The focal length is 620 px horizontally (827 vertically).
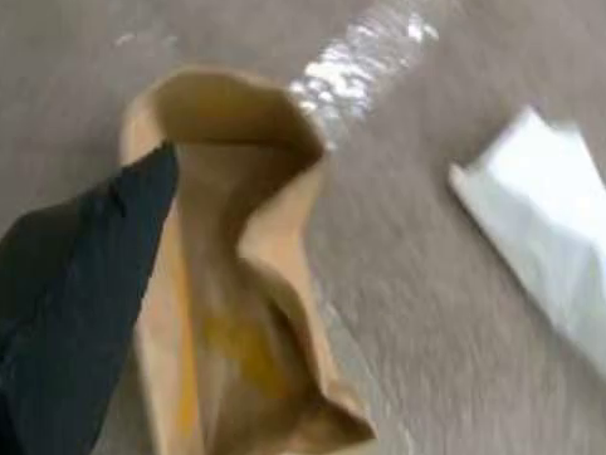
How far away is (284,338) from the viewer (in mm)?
285

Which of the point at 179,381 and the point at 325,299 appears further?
the point at 325,299

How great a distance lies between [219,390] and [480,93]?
0.879ft

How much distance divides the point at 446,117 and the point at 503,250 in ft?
0.263

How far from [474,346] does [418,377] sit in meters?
0.050

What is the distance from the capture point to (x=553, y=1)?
50.9 cm

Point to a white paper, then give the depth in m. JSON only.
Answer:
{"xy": [592, 267], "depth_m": 0.408}

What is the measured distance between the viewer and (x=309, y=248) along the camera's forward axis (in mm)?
347

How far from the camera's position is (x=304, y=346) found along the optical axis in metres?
0.280

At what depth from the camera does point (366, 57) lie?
393mm

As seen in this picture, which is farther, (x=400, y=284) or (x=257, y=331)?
(x=400, y=284)

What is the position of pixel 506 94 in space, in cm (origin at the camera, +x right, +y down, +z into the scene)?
(15.8, -7.7, 45.3)

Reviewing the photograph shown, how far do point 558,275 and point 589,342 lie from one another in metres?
0.050

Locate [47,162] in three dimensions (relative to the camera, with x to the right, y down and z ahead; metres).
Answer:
(-0.115, -0.023, 0.292)

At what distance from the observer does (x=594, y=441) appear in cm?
42.6

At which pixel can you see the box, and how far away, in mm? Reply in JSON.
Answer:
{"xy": [240, 317], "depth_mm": 284}

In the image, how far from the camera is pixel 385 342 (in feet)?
1.178

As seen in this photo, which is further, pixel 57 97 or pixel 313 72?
pixel 313 72

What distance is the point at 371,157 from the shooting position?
0.379 metres
